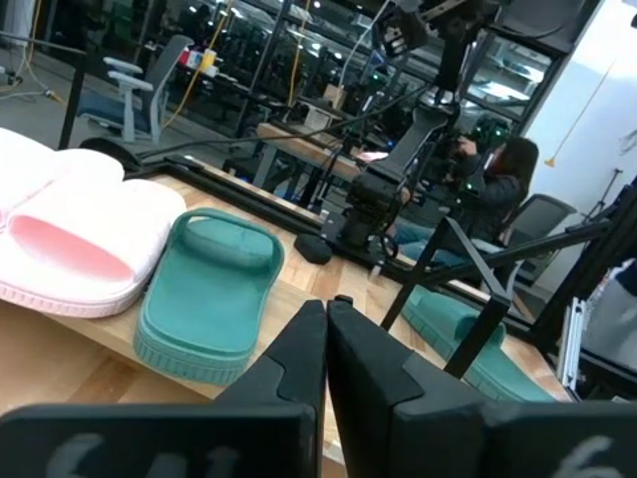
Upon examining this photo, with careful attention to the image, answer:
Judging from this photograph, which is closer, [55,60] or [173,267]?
[173,267]

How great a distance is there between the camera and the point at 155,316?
0.264 meters

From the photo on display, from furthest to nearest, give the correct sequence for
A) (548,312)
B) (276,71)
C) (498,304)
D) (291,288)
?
(276,71), (548,312), (291,288), (498,304)

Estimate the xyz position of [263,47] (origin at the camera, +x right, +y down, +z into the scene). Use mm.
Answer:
(-412, -1423, 3172)

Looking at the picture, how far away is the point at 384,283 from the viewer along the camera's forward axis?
29.24 inches

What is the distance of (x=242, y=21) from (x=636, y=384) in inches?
127.13

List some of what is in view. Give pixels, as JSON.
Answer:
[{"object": "seated person", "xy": [500, 179]}]

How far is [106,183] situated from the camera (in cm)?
35.5

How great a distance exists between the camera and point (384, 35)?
0.583m

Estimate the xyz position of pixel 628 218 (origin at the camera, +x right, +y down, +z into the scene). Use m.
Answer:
(0.489, -0.032, 0.718)

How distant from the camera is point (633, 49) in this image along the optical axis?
11.695 feet

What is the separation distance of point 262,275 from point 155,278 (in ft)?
0.290

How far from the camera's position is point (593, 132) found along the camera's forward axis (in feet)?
12.137

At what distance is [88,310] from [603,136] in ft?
14.137

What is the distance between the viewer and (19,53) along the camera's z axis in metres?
3.423

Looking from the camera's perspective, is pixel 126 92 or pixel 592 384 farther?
pixel 126 92

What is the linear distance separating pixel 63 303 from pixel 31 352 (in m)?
0.065

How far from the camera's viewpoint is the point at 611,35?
11.744ft
